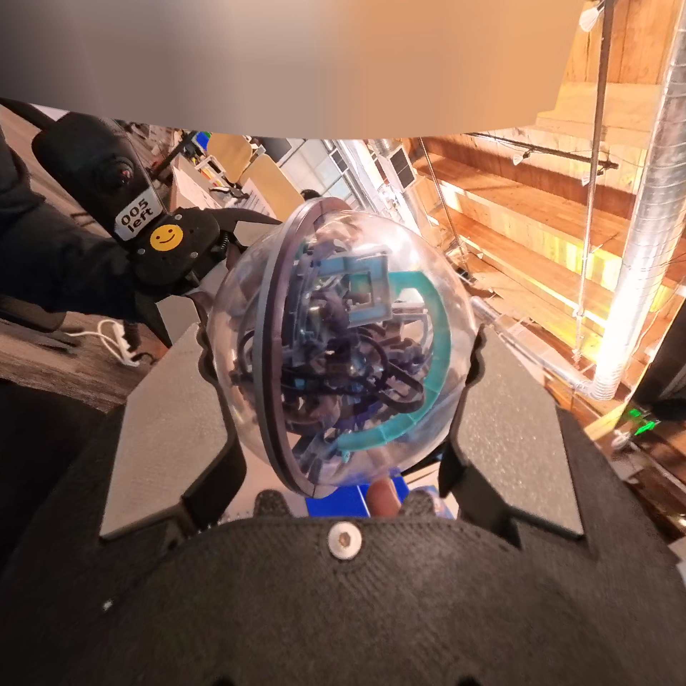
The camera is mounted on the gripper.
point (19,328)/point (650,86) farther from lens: Point (650,86)
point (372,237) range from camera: 0.13 m
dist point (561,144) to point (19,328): 4.34 m
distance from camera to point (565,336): 4.90 m
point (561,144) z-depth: 2.92 m
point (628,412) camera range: 3.37 m
